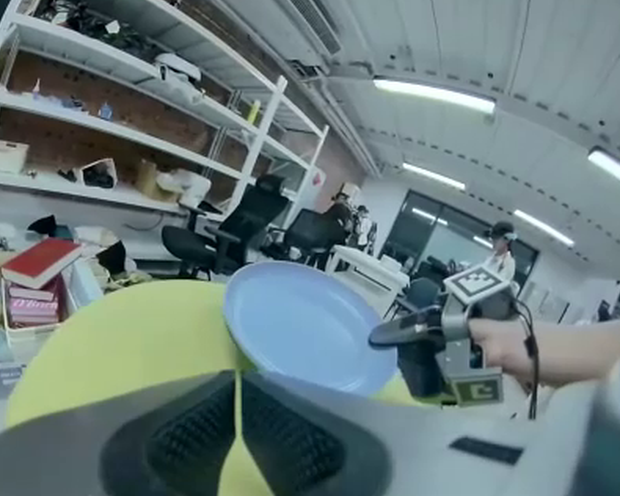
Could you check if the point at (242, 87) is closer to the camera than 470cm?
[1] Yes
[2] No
1
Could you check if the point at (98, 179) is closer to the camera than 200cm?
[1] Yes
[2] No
1
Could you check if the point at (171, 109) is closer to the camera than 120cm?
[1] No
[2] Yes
1
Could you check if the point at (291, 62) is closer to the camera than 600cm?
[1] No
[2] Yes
2
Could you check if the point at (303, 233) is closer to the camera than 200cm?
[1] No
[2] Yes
1
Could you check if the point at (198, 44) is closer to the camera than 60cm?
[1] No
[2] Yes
1
